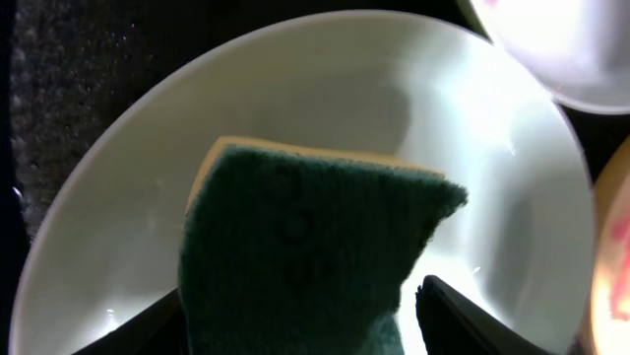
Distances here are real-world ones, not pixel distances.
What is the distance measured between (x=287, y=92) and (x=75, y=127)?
5.8cm

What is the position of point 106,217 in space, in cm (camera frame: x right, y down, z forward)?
(-5.8, 1.1, 8.7)

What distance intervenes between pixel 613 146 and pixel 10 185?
8.80 inches

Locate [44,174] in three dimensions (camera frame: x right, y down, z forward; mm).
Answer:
(-72, -1, 84)

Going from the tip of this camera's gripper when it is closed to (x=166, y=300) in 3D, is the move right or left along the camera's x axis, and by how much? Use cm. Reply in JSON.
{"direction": "left", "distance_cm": 3.4}

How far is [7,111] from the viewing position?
79 mm

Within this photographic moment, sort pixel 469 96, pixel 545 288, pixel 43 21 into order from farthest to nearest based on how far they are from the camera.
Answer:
1. pixel 545 288
2. pixel 469 96
3. pixel 43 21

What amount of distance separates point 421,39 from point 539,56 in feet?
0.18

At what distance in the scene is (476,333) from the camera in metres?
0.06

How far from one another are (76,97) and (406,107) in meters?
0.10

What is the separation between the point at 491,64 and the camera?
10.0cm

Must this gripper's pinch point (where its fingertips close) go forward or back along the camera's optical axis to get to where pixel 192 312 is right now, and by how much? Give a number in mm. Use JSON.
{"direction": "back", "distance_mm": 24}

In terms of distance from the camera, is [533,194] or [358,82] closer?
[358,82]

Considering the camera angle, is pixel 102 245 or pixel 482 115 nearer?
pixel 102 245

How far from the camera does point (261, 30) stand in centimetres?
8.6

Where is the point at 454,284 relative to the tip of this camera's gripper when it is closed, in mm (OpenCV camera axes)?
(58, 10, 36)

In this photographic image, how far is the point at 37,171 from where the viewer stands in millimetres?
83

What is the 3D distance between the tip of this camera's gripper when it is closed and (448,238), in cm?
6.2

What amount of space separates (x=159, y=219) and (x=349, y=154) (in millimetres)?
62

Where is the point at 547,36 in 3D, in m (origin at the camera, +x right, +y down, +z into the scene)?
(0.085, -0.052, 0.116)

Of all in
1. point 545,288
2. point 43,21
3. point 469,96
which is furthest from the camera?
point 545,288

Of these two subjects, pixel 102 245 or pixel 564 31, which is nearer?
pixel 102 245

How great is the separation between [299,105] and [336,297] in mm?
56

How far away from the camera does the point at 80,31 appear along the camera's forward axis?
0.260ft

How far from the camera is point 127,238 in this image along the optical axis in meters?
0.09

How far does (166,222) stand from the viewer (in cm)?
9.5

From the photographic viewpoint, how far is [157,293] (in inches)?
3.85
